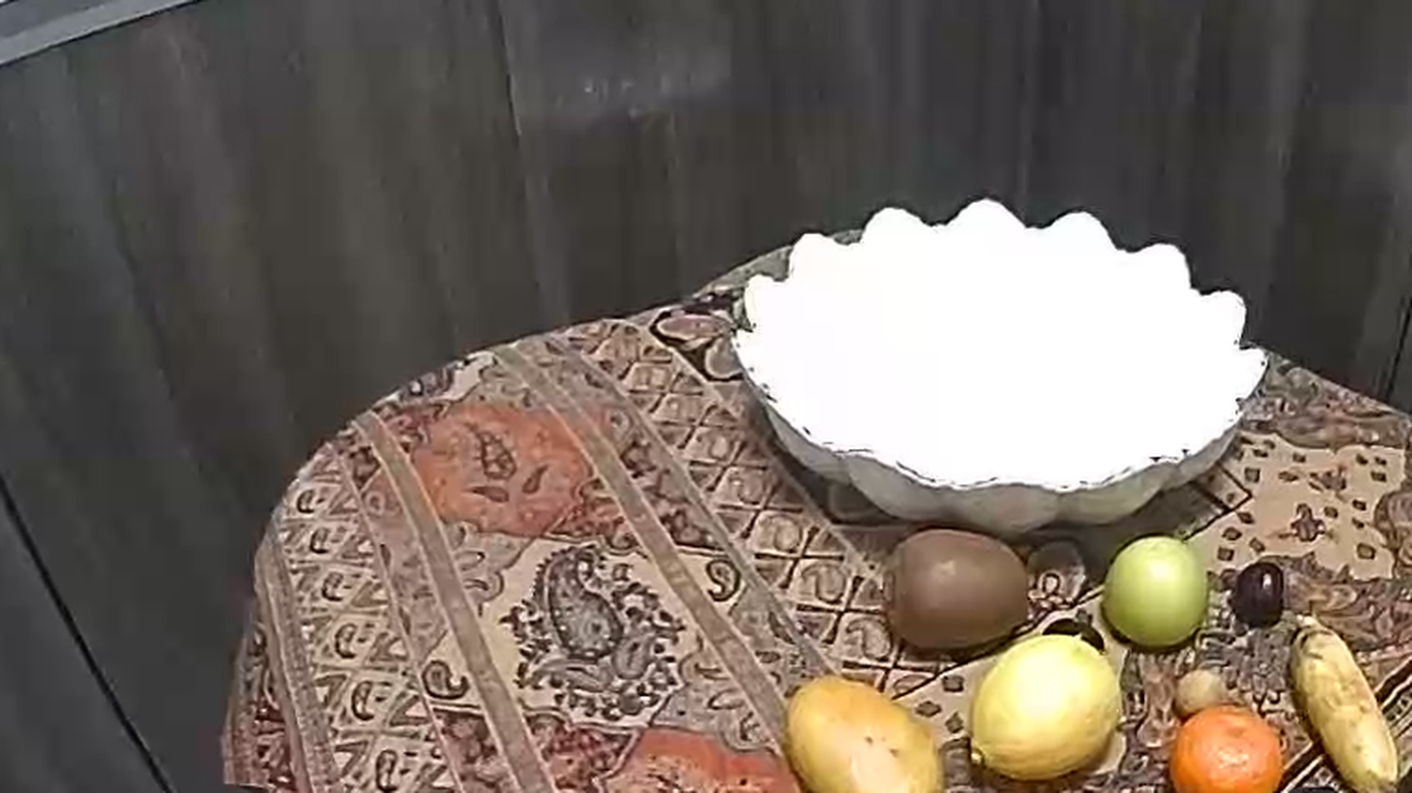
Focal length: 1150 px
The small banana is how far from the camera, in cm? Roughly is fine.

About 43 cm.

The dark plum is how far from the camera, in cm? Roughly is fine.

About 50 cm.

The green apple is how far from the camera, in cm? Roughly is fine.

About 48 cm.

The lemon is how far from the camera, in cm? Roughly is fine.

About 42 cm.

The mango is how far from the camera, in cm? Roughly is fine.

About 42 cm.

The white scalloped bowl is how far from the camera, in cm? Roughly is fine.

About 68 cm.

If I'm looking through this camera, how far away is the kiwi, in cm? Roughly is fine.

About 48 cm.

